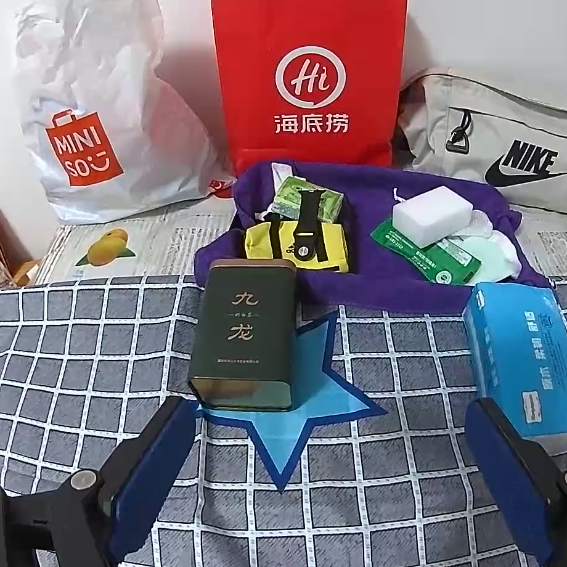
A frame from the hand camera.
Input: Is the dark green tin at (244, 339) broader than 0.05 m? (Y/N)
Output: Y
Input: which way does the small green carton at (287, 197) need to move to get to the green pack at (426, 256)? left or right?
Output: right
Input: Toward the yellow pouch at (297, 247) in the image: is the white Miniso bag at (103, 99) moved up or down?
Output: down
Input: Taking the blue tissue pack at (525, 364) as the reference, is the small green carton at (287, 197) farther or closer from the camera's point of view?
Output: farther
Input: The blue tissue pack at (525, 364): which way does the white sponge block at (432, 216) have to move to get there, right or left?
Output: right
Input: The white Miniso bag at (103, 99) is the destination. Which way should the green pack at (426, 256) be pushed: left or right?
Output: left
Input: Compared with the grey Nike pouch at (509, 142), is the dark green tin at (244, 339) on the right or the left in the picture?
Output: left
